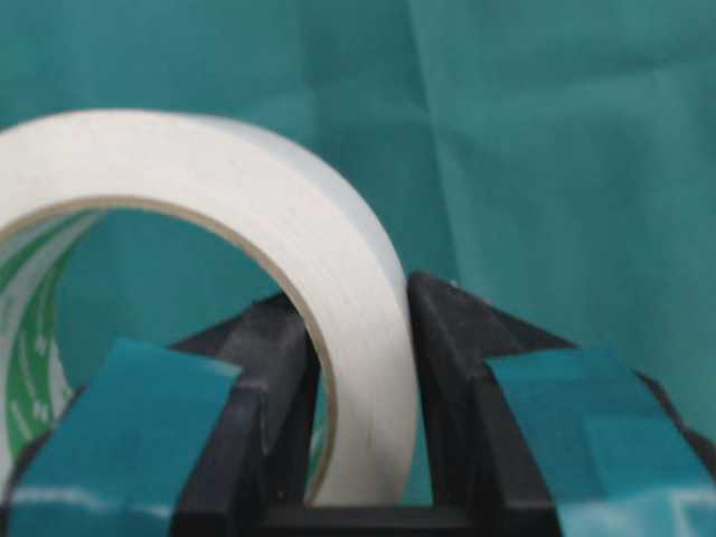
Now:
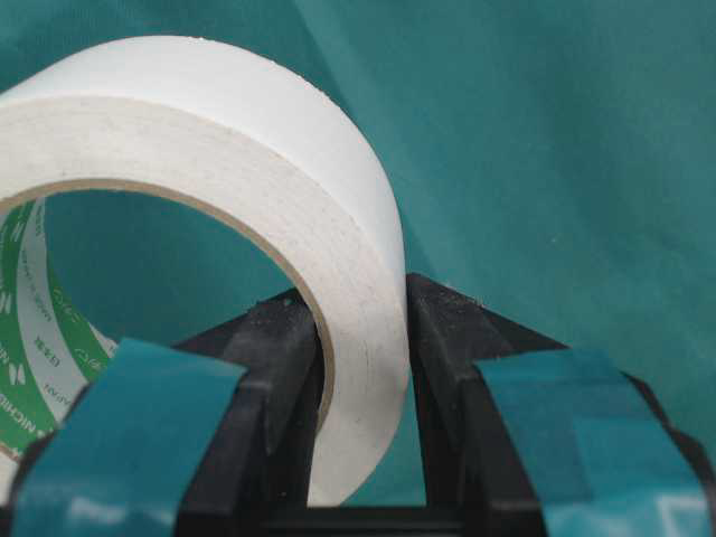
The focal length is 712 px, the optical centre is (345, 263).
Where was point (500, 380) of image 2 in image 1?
on the gripper
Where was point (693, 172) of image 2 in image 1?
[690, 407]
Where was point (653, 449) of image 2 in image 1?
on the gripper
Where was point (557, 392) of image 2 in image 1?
on the gripper
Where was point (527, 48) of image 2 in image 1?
[584, 278]
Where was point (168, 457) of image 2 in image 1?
on the gripper
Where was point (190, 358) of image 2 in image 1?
on the gripper
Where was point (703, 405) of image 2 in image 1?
out of view
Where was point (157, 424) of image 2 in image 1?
on the gripper
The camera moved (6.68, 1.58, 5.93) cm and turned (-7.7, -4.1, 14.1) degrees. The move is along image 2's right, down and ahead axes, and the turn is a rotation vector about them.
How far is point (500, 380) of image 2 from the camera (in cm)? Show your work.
Same point in image 1: it moves with the camera, so can't triangulate
Estimated depth ≈ 8.6 cm
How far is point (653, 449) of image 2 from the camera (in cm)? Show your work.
Same point in image 1: it moves with the camera, so can't triangulate
Estimated depth ≈ 7.2 cm
